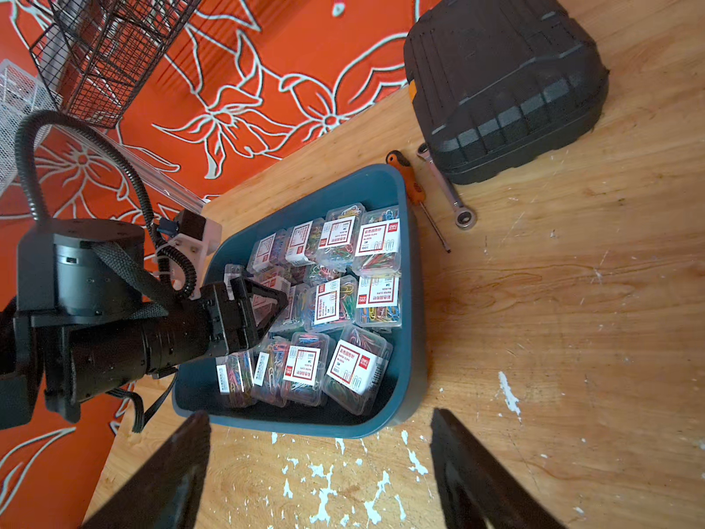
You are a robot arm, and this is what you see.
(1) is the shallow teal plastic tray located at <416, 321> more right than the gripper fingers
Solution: Yes
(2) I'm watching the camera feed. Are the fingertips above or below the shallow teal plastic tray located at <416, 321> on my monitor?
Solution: Below
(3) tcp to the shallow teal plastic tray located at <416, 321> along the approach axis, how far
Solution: 0.123m
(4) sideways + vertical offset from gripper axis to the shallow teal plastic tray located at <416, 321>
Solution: 0.071m right and 0.055m down
